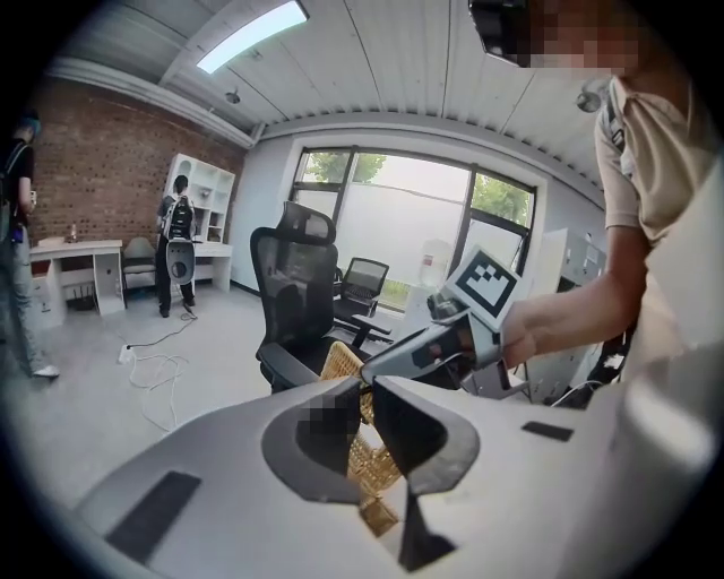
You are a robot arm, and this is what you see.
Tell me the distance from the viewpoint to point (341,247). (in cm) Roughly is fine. around 246 cm
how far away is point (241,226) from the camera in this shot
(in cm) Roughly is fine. around 249 cm
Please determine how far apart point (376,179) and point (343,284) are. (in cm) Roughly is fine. around 159 cm
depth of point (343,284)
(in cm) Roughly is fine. around 205 cm
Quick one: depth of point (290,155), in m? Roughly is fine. around 2.13 m
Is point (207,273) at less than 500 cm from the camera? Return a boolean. true
